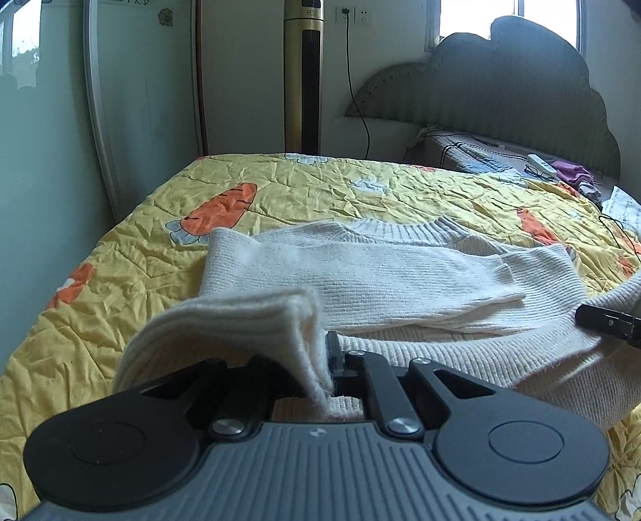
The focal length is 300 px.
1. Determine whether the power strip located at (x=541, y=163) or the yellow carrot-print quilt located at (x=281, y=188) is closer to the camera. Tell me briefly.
The yellow carrot-print quilt.
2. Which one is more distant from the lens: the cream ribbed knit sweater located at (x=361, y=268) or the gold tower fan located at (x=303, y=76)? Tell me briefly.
Farther: the gold tower fan
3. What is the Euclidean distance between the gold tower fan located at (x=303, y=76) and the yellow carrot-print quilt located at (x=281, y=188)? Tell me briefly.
Around 57.0 cm.
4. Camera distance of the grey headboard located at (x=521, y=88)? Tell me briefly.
It's roughly 113.8 cm from the lens.
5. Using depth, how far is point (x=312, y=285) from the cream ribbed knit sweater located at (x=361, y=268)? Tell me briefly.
Close to 5.9 cm.
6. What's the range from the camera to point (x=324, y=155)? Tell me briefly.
142.6 cm.
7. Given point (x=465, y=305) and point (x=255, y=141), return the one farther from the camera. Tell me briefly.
The farther one is point (x=255, y=141).
